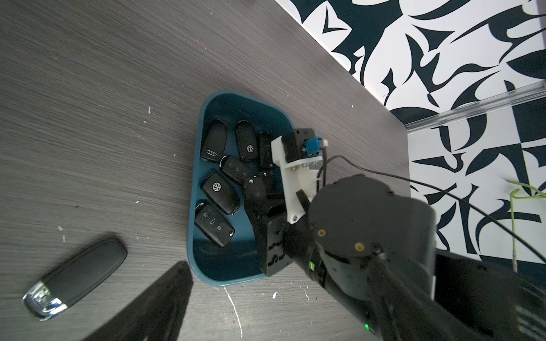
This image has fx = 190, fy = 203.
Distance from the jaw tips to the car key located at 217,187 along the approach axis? 181mm
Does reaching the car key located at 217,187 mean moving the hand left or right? left
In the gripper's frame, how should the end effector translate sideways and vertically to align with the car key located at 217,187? 91mm left and 72mm down
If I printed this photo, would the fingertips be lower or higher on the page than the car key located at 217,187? lower
